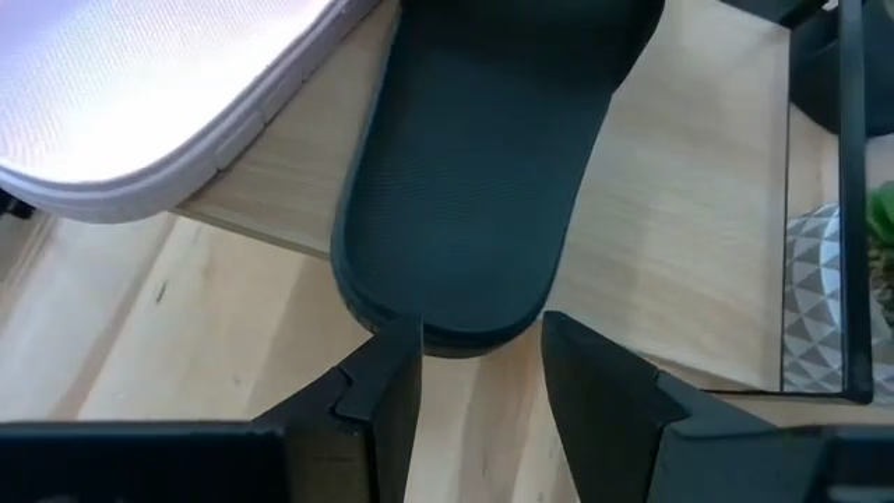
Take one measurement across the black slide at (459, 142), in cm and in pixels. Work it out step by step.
Physical size ≈ 7.5 cm
Endpoints: (374, 108), (577, 189)
Size in pixels = √((577 - 374)² + (189 - 108)²) = 219 px
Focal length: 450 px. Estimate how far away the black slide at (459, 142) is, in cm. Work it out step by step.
Depth = focal length × physical size / size in pixels = 450 × 7.5 / 219 = 15.4 cm
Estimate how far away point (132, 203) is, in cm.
13.4
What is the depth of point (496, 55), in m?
0.167
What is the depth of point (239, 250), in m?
0.304
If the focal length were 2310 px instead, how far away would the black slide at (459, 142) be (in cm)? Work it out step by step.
Depth = focal length × physical size / size in pixels = 2310 × 7.5 / 219 = 79.1 cm
